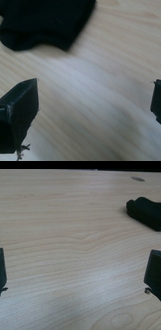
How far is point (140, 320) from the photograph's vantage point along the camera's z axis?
14.6cm

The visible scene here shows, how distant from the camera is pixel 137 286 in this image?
0.577 feet

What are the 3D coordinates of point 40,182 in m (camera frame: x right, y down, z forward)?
(-0.102, -0.171, 0.363)

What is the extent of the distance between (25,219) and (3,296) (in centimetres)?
13.8

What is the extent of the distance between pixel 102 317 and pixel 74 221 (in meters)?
0.163

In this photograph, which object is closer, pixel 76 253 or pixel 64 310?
pixel 64 310

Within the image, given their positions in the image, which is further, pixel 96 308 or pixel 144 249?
pixel 144 249

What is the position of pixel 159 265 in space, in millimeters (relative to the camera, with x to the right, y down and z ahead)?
(43, 9, 86)

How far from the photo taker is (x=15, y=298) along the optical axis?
133mm

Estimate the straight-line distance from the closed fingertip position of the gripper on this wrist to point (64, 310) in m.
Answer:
0.055

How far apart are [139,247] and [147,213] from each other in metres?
0.082

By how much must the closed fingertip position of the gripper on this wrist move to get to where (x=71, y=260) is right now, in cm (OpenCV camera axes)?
(-0.7, 0.6, 7.1)

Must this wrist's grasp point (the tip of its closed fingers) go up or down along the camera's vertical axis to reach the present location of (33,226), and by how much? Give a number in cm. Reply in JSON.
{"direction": "up", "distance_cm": 4.4}

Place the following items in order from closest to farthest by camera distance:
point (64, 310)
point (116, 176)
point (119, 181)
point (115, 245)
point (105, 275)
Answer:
point (64, 310) → point (105, 275) → point (115, 245) → point (119, 181) → point (116, 176)

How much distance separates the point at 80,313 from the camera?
137mm

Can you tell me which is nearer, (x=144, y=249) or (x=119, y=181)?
(x=144, y=249)

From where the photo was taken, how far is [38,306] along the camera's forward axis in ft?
0.435

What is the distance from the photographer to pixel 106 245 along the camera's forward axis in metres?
0.222

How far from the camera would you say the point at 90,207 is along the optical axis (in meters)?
0.308

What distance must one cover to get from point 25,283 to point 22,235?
81 millimetres

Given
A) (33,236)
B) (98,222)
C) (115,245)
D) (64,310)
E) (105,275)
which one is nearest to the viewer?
(64,310)

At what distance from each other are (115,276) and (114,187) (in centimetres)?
33.1

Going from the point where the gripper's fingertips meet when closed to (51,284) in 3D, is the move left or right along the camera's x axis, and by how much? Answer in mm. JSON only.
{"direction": "left", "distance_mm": 26}

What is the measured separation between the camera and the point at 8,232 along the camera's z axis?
19.9cm

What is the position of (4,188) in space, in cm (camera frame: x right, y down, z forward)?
(-16.9, -13.7, 30.4)

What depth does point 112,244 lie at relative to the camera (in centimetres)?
22.7
